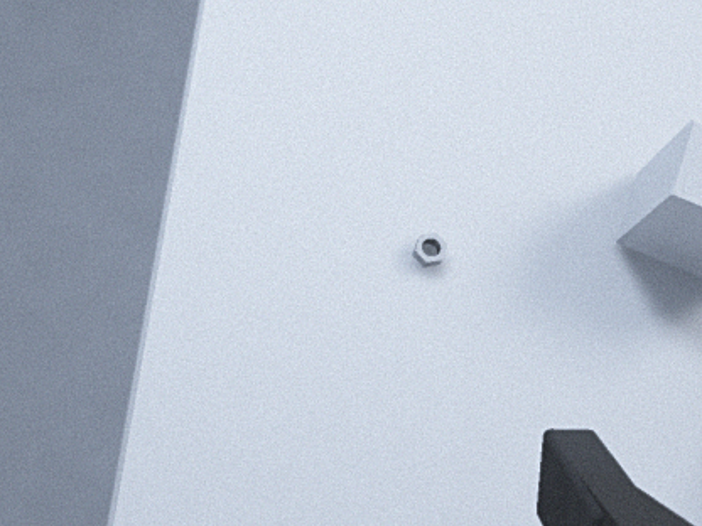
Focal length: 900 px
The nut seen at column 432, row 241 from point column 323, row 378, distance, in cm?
5.9cm
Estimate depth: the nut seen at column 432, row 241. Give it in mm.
296mm
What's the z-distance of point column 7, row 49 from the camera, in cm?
123.3cm
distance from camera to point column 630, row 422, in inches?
11.3in
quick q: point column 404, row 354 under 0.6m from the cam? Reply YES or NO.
YES
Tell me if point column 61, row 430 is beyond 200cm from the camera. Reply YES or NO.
NO
